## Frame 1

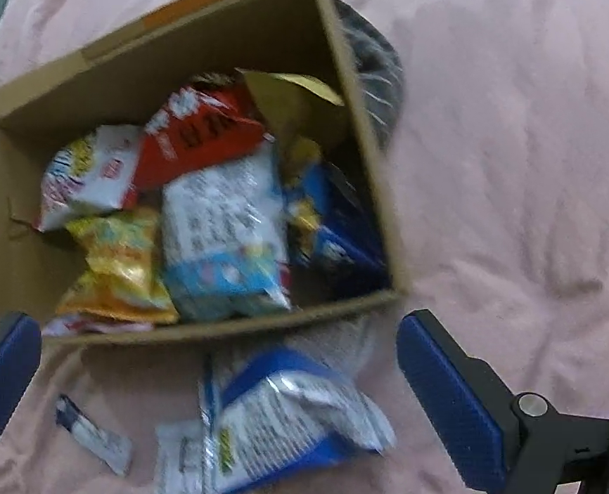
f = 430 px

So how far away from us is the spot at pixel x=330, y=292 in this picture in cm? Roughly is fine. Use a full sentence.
From the viewpoint of this photo, the spot at pixel x=330, y=292 is 25 centimetres away.

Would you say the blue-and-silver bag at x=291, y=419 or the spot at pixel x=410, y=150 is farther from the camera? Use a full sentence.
Ranking the blue-and-silver bag at x=291, y=419 and the spot at pixel x=410, y=150 by depth, the farther comes out as the spot at pixel x=410, y=150.

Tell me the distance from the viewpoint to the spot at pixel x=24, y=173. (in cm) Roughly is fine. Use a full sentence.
The spot at pixel x=24, y=173 is at a depth of 30 centimetres.

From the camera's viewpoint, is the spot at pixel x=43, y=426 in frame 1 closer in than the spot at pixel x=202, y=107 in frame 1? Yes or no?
No

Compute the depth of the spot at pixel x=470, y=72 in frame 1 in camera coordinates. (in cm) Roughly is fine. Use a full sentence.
The spot at pixel x=470, y=72 in frame 1 appears at a camera distance of 30 centimetres.

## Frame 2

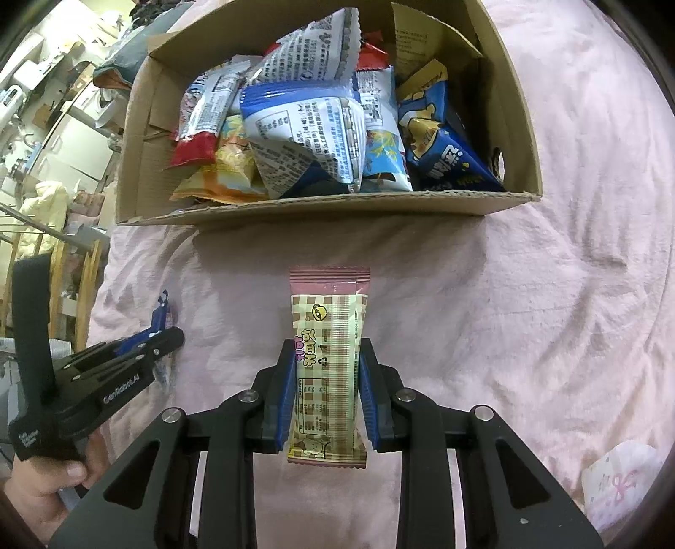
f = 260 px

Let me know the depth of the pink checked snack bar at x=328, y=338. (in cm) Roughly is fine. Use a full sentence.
In this image, the depth of the pink checked snack bar at x=328, y=338 is roughly 11 centimetres.

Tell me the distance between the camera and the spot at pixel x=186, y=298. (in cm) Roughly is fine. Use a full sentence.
Looking through the camera, the spot at pixel x=186, y=298 is about 24 centimetres away.

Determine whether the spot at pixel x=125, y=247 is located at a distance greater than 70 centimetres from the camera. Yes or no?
No

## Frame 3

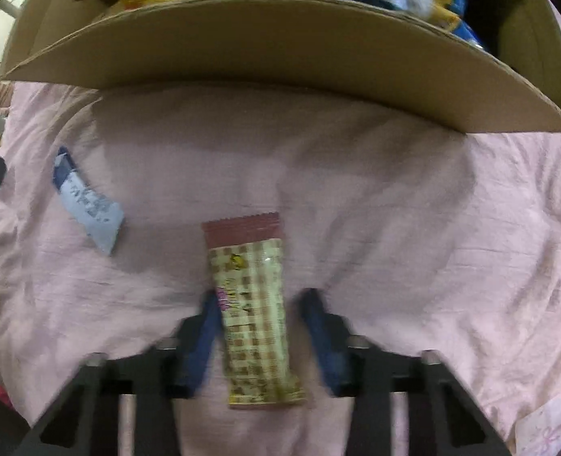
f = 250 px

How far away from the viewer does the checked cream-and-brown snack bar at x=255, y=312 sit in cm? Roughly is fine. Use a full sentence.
The checked cream-and-brown snack bar at x=255, y=312 lies at roughly 9 centimetres from the camera.

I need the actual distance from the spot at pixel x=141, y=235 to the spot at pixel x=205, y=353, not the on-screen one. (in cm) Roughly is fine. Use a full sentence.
Going straight from the spot at pixel x=141, y=235 to the spot at pixel x=205, y=353 covers 7 centimetres.

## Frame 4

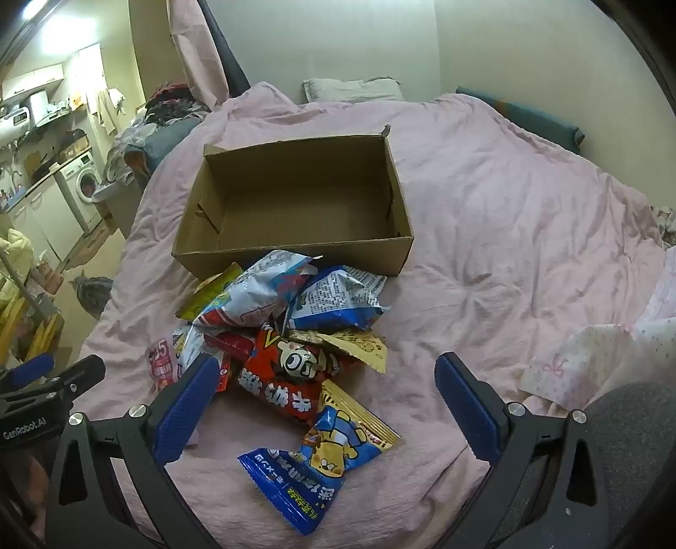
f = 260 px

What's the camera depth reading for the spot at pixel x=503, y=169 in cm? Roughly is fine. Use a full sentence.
The distance between the lens and the spot at pixel x=503, y=169 is 54 centimetres.

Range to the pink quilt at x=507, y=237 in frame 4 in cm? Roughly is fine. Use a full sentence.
The camera sees the pink quilt at x=507, y=237 in frame 4 at a depth of 34 centimetres.

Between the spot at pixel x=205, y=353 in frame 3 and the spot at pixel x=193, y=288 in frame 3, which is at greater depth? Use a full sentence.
Of the spot at pixel x=205, y=353 in frame 3 and the spot at pixel x=193, y=288 in frame 3, the more remote from the camera is the spot at pixel x=193, y=288 in frame 3.

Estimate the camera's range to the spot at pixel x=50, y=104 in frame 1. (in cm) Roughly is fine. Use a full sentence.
The camera sees the spot at pixel x=50, y=104 in frame 1 at a depth of 27 centimetres.

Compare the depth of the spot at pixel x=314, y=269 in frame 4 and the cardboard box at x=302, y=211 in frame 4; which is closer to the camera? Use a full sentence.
Between the spot at pixel x=314, y=269 in frame 4 and the cardboard box at x=302, y=211 in frame 4, the one closer to the camera is the spot at pixel x=314, y=269 in frame 4.

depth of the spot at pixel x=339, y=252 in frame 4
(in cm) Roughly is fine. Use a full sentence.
Seen from the camera, the spot at pixel x=339, y=252 in frame 4 lies at a depth of 27 centimetres.

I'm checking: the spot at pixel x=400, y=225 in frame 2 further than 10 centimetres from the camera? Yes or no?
Yes

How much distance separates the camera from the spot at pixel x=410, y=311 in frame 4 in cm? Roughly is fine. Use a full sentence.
The image puts the spot at pixel x=410, y=311 in frame 4 at a depth of 28 centimetres.

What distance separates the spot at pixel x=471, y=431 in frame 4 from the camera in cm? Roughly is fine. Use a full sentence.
The spot at pixel x=471, y=431 in frame 4 is at a depth of 7 centimetres.

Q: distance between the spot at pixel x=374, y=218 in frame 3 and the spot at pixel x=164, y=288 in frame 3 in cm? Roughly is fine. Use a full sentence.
The actual distance between the spot at pixel x=374, y=218 in frame 3 and the spot at pixel x=164, y=288 in frame 3 is close to 10 centimetres.

